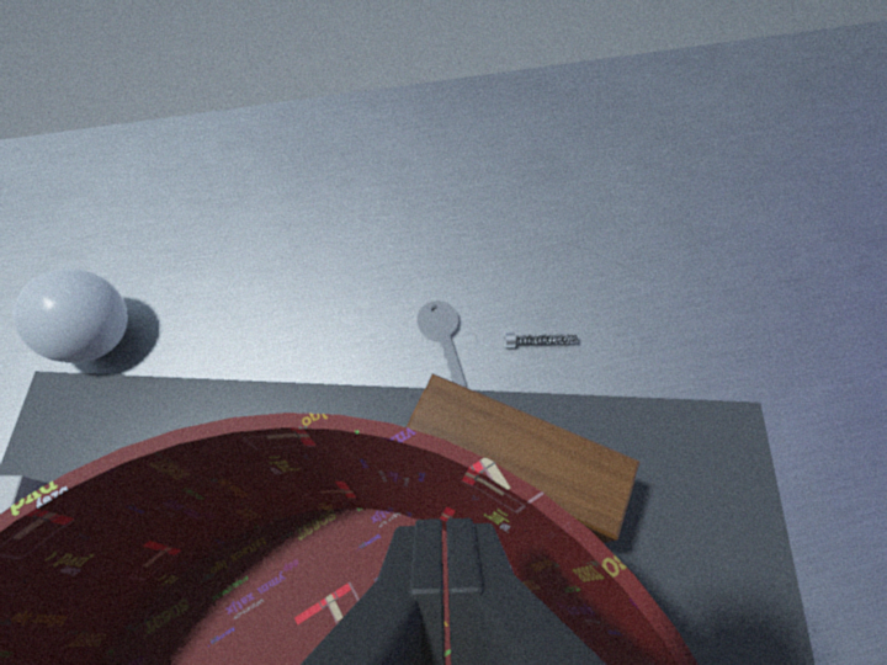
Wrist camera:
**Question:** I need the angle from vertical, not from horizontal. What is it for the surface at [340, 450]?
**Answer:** 4 deg.

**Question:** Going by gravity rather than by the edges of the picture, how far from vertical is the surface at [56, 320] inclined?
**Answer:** 54 deg.

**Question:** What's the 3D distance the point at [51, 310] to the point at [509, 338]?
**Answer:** 19.9 centimeters.

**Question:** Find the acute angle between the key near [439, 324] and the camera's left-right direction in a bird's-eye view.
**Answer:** 83 deg.

